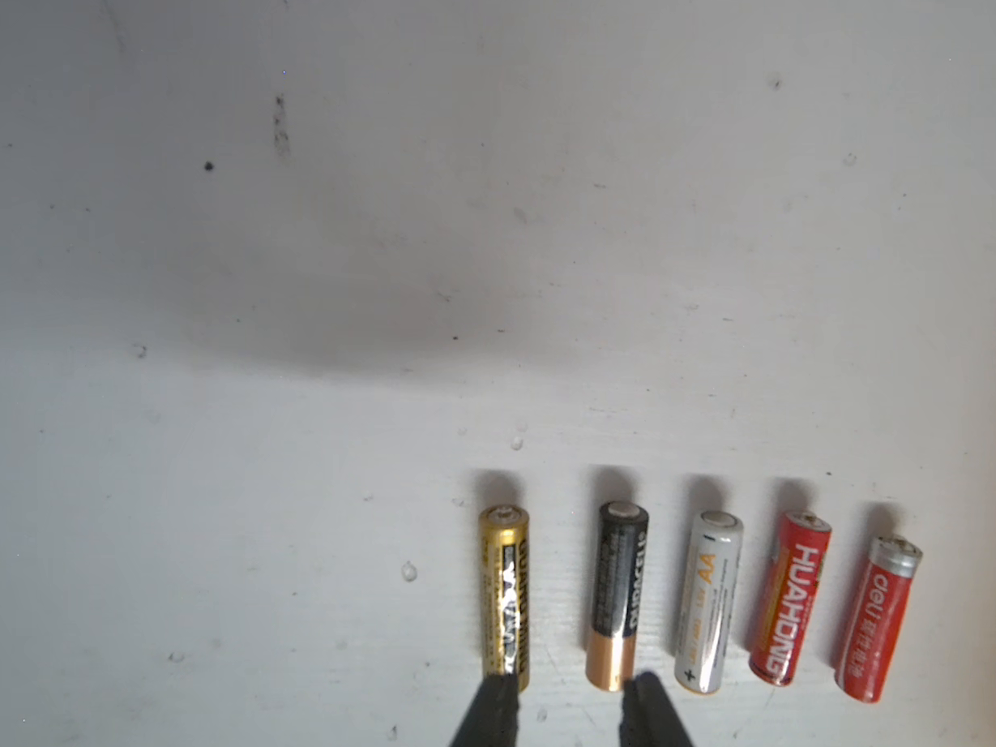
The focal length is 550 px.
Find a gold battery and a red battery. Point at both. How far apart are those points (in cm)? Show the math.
Gold battery: at (503, 522), depth ~ 14.1 cm
Red battery: at (801, 529), depth ~ 15.4 cm
Difference across the image ~ 8.2 cm
Depth difference = 15.4 - 14.1 = 1.3 cm
Total distance = sqrt(difference across the image**2 + depth difference**2) = sqrt(8.2**2 + 1.3**2) = 8.3 cm
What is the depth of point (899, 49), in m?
0.144
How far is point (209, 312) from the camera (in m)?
0.130
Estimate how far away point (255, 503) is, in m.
0.140
